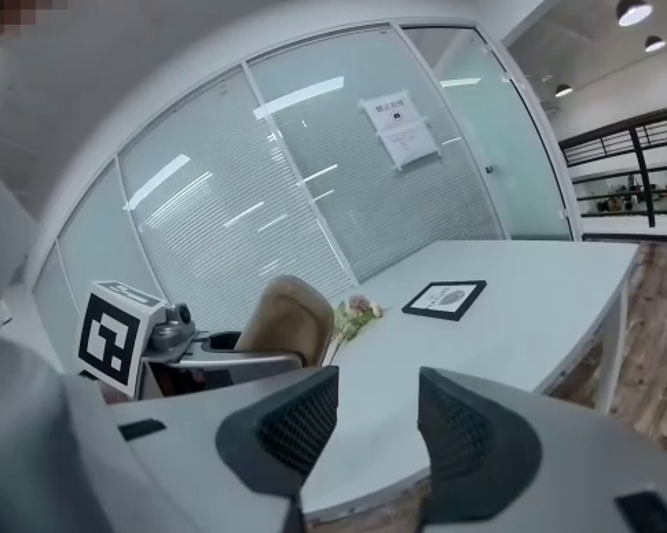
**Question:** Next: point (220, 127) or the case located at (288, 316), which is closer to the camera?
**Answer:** case located at (288, 316)

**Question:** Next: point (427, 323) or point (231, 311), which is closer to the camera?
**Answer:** point (427, 323)

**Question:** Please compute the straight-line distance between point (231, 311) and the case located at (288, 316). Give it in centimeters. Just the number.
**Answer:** 119.2

